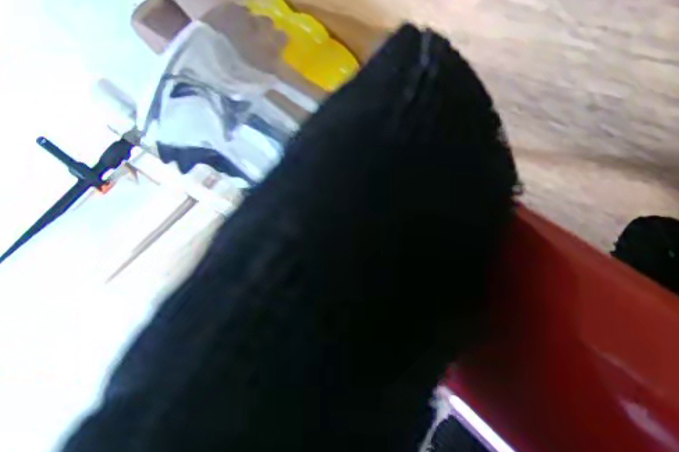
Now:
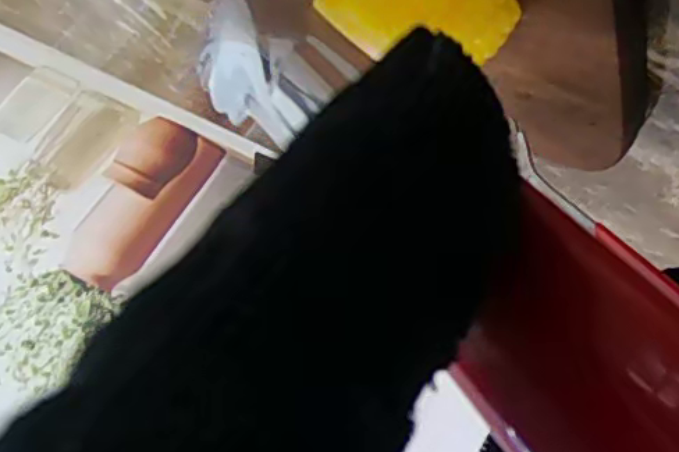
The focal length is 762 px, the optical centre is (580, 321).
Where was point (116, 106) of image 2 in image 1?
hidden
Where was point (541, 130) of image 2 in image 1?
out of view
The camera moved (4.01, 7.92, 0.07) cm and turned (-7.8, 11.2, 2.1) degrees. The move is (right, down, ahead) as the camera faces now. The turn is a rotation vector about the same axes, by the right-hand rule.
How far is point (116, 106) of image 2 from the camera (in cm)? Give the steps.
Same point in image 1: hidden, so can't triangulate
Depth ≈ 69.8 cm
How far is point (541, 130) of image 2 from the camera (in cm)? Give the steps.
Same point in image 1: out of view, so can't triangulate
Depth ≈ 27.1 cm
